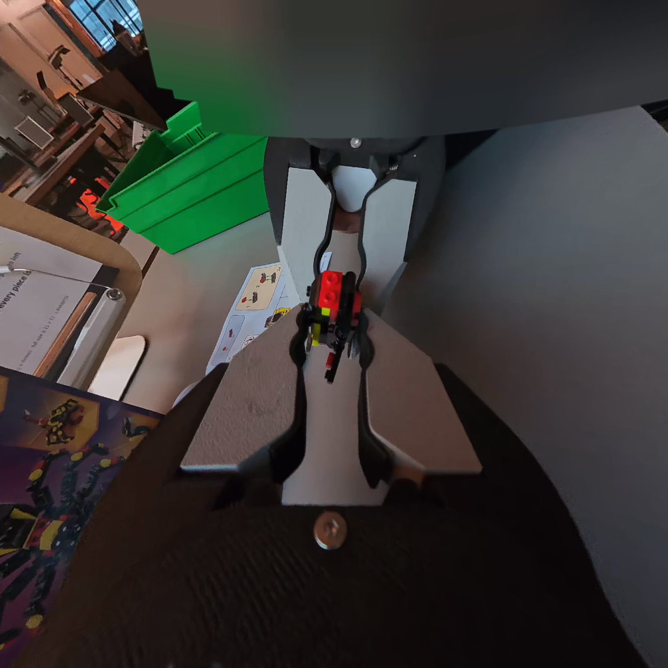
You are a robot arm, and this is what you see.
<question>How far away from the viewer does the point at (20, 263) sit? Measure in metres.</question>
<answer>I'd estimate 0.25 m.</answer>
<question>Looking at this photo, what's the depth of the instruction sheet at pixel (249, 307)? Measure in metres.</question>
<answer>I'd estimate 0.29 m.</answer>
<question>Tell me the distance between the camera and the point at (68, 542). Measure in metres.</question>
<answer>About 0.17 m.</answer>
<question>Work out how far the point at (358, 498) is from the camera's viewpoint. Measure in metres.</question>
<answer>About 0.16 m.</answer>
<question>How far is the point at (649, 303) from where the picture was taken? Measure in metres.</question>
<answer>The point at (649, 303) sits about 0.14 m away.</answer>
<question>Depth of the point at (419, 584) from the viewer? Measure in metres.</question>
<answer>About 0.04 m.</answer>
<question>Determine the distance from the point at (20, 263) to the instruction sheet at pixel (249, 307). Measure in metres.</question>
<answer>About 0.20 m apart.</answer>
